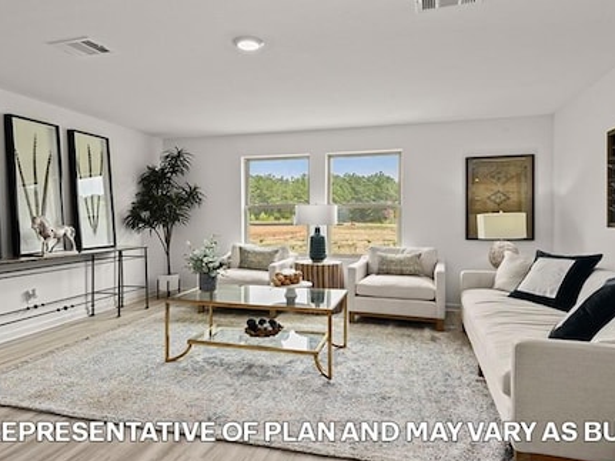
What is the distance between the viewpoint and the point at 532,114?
5.19 meters

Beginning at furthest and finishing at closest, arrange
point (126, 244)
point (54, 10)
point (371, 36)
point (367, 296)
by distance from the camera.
point (126, 244) > point (367, 296) > point (371, 36) > point (54, 10)

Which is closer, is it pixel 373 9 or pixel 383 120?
pixel 373 9

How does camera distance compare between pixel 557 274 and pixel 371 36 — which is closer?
pixel 371 36

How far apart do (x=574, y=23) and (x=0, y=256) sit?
476 cm

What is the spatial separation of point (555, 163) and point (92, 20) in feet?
16.0

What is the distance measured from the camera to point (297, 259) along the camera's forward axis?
5768 mm

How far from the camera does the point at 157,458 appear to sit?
2085mm

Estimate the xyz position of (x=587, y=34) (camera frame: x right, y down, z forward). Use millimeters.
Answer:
(1774, -1248, 2905)

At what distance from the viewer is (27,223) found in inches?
160

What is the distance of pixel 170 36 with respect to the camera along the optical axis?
2.75 metres

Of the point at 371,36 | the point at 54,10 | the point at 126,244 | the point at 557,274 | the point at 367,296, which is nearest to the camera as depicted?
the point at 54,10

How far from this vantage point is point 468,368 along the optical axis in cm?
337

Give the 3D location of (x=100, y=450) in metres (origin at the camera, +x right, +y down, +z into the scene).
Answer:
(-1.02, 1.08, 2.14)

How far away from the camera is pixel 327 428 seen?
7.87 ft

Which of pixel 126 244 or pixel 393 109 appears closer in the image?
pixel 393 109

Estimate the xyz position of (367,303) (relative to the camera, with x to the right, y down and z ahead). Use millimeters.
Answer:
(618, 761, 4692)

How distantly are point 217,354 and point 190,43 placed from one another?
2.35 metres

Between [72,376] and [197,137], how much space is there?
4079 mm

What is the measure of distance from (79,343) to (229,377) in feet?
5.46

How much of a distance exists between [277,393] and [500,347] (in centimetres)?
134

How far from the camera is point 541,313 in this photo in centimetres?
315

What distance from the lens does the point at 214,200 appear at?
20.8 ft
